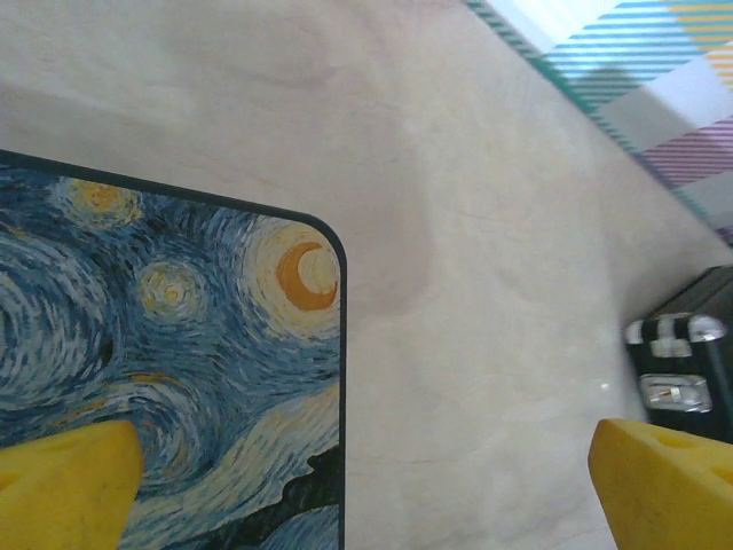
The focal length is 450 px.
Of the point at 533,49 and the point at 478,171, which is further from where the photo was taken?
the point at 533,49

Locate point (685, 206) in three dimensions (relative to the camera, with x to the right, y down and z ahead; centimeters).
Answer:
(35.6, -7.6, 48.7)

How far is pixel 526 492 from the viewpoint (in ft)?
0.895

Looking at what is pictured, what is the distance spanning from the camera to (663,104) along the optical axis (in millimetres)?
406

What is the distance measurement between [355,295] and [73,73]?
0.148m

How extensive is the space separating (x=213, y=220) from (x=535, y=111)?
0.291 m

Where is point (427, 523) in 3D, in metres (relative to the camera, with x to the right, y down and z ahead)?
(0.035, 0.126, 0.228)

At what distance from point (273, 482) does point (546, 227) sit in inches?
10.54

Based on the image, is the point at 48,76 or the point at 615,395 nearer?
the point at 48,76

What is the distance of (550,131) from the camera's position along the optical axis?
0.355 meters

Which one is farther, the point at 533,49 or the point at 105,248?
the point at 533,49

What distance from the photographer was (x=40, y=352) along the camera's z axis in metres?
0.117

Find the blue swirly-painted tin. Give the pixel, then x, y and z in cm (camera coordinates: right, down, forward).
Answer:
[172,344], at (-5.7, 2.1, 13.7)

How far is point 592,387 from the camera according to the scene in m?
0.331

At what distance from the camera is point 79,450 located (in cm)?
7.6

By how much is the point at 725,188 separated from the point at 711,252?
73 mm

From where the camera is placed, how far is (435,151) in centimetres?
27.6

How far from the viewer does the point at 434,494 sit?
0.233 m
